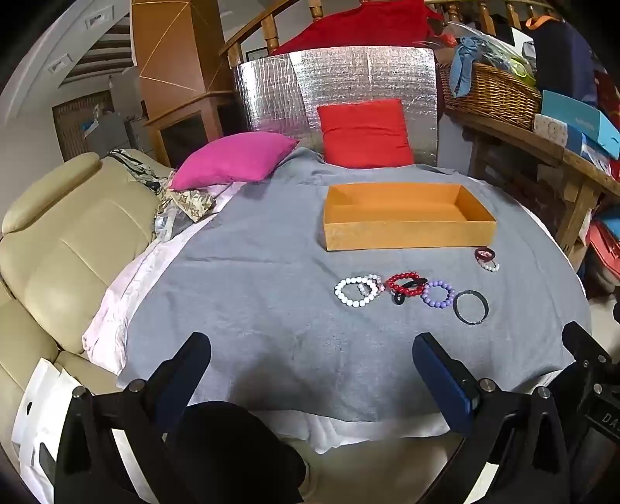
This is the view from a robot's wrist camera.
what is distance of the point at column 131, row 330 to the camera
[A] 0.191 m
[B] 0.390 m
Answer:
B
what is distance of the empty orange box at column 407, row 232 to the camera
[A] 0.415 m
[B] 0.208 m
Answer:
A
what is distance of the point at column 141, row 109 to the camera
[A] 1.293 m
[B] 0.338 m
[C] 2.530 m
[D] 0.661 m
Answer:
C
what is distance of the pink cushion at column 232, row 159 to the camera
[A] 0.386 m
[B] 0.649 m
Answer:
B
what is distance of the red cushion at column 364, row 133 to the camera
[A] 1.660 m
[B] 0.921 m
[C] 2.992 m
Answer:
B
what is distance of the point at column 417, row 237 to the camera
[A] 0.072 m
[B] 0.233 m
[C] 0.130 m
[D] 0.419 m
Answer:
D
